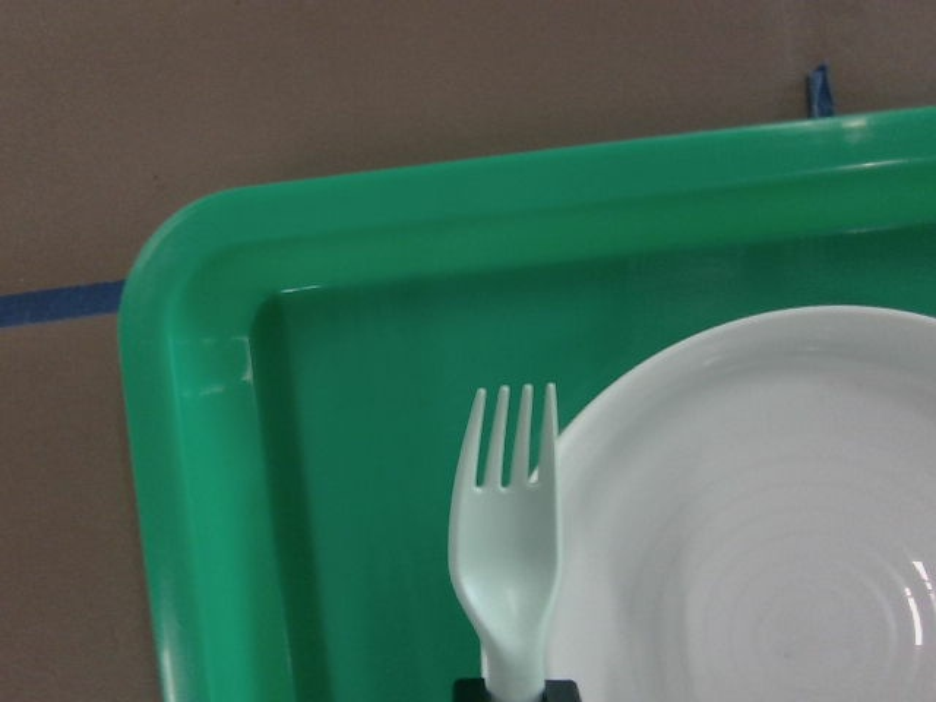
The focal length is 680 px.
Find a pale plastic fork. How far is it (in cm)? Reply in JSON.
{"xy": [505, 555], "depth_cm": 14.6}
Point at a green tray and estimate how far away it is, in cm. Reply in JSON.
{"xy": [316, 325], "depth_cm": 20.3}
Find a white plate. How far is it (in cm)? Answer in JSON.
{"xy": [749, 478], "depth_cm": 19.2}
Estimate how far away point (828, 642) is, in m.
0.19
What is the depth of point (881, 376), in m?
0.19
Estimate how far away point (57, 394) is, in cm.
21.0
